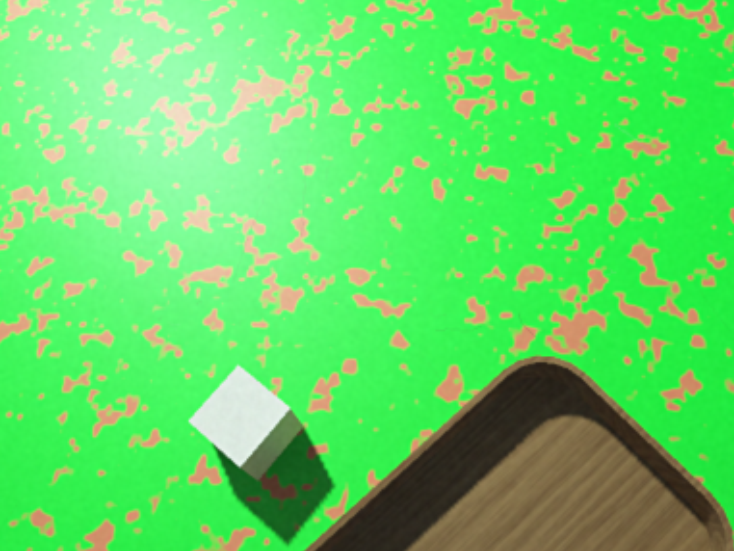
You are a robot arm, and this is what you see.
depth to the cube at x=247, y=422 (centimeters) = 28
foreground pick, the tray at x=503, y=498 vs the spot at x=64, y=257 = tray at x=503, y=498
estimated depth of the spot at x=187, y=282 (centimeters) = 34
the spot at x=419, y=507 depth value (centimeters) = 28
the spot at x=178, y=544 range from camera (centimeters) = 29
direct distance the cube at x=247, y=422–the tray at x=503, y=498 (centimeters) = 9
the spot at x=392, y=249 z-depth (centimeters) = 33
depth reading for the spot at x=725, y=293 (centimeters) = 31
